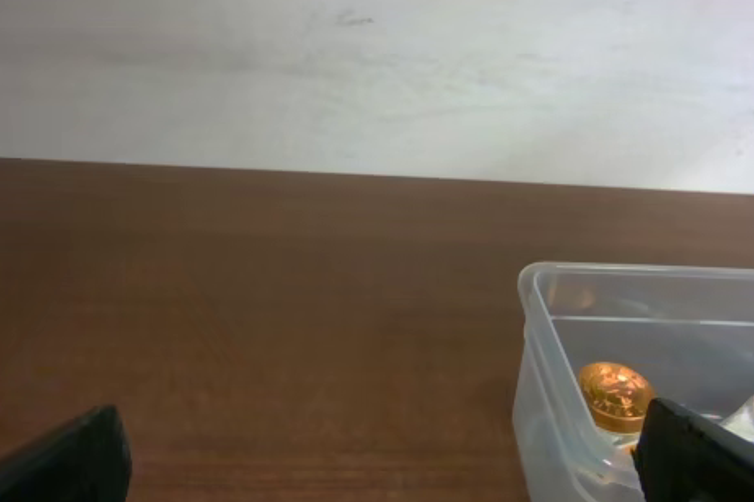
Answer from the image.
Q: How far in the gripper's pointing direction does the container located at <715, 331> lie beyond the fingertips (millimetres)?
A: Looks like 168 mm.
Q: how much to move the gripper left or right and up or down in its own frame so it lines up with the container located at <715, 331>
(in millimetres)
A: Go 180 mm right and 98 mm down.
